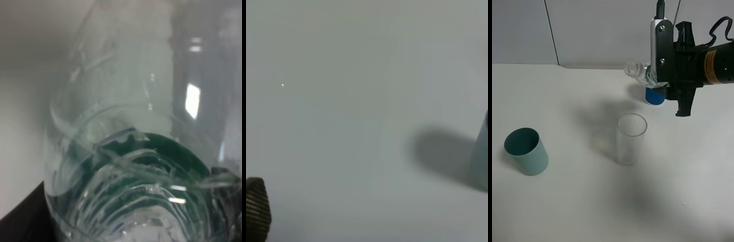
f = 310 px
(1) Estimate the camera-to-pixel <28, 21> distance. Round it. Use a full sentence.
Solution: The distance from the camera to pixel <28, 21> is 9 in.
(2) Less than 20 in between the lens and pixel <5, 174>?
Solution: yes
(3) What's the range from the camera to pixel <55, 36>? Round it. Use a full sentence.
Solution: The z-distance from the camera to pixel <55, 36> is 10 in.
